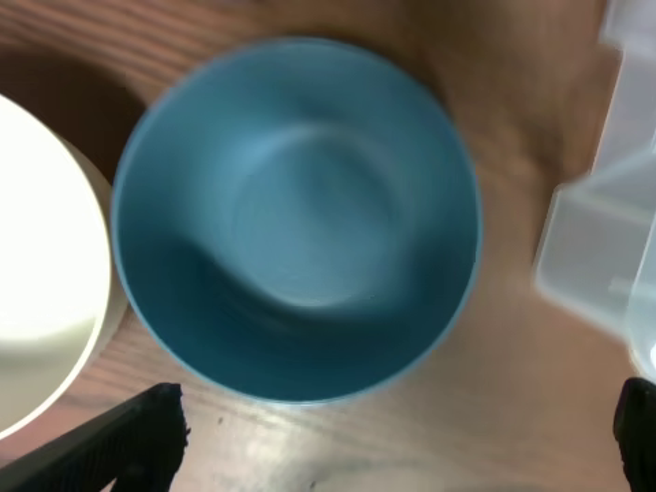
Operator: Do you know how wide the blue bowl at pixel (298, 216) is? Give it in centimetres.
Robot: 16.6
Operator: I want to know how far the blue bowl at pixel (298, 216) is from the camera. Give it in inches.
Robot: 10.6
